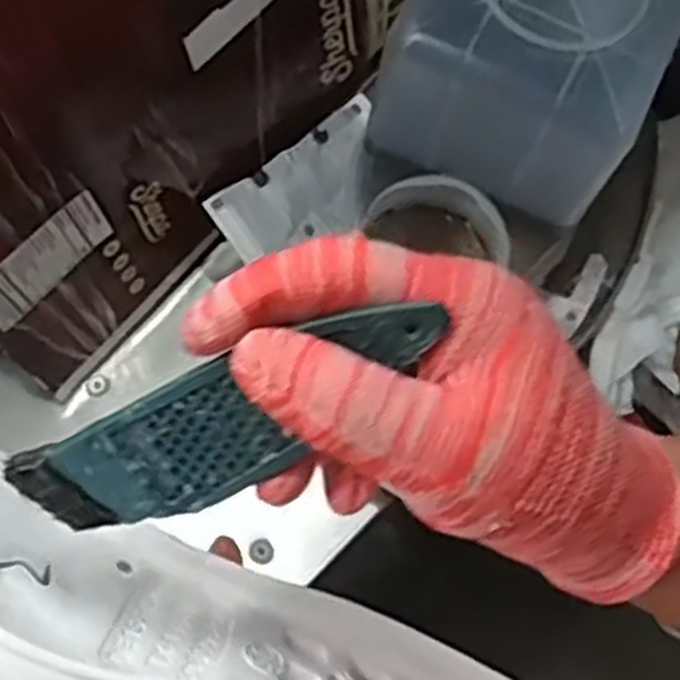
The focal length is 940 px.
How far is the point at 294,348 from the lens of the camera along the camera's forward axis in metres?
0.230

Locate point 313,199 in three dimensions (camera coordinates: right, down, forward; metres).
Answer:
(-0.017, -0.089, 0.596)

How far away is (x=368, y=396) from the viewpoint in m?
0.224

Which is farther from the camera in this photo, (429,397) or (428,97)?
(428,97)

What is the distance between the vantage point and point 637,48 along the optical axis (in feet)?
1.526

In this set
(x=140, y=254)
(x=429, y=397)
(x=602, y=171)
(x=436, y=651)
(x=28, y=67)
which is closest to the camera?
(x=429, y=397)

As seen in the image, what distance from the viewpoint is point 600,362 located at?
578 millimetres

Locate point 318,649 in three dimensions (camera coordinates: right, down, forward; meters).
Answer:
(-0.007, 0.105, 0.317)

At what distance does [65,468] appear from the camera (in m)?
0.268

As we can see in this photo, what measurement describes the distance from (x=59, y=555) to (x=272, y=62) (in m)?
0.334

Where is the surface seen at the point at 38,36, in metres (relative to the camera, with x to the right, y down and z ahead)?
(-0.128, -0.128, 0.397)

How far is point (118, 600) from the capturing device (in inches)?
11.70

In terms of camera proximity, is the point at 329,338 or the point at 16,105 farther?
the point at 16,105

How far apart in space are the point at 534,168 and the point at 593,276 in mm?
117

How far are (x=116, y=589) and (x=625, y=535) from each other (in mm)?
159

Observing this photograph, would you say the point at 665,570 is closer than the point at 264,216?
Yes

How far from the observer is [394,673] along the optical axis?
0.321m

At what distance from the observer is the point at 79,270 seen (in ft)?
1.725

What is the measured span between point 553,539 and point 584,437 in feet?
0.090

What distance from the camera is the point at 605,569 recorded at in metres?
0.251

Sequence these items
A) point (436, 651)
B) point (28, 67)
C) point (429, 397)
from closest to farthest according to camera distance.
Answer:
point (429, 397)
point (436, 651)
point (28, 67)

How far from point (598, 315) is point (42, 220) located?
1.086ft

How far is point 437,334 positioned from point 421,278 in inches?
0.57
